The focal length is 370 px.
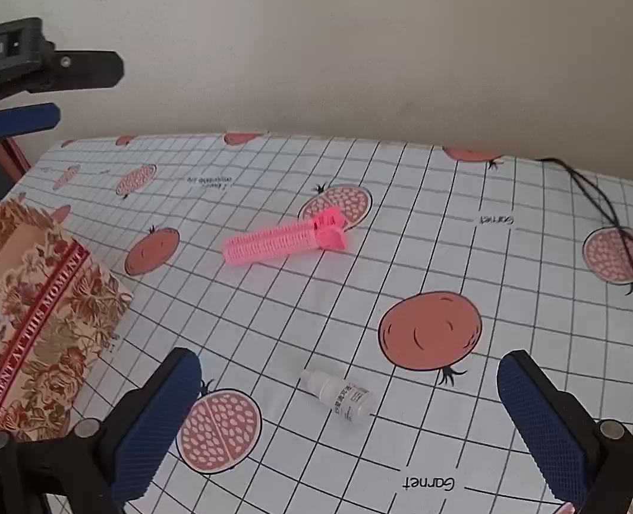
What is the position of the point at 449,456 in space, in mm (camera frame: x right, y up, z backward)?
(77, -121, -185)

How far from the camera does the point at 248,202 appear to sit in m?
0.374

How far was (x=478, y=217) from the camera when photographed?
0.287 metres

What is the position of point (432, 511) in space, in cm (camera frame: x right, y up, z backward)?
(6.3, -14.9, -16.7)

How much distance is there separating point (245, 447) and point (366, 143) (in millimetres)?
318

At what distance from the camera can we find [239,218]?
36.3 cm

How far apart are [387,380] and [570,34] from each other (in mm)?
354

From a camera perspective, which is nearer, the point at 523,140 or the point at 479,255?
the point at 479,255

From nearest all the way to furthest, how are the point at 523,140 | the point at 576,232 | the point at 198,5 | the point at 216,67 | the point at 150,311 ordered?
the point at 576,232
the point at 150,311
the point at 523,140
the point at 198,5
the point at 216,67

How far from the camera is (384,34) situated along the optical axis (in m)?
0.338

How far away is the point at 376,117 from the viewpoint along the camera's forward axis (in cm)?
43.4

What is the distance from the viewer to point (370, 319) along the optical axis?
258 millimetres

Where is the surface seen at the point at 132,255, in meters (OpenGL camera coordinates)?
(-0.206, 0.000, -0.373)

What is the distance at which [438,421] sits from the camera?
0.659ft

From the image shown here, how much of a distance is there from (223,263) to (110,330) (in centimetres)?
13.4

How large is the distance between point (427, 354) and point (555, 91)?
0.990ft

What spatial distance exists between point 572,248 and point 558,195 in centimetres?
6.2

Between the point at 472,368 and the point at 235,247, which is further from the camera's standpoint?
the point at 235,247

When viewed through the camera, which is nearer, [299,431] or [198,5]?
[299,431]

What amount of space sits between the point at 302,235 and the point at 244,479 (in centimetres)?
19.1

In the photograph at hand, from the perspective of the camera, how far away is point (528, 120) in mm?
337

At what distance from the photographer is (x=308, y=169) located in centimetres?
38.2

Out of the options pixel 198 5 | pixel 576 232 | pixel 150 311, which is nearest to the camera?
pixel 576 232
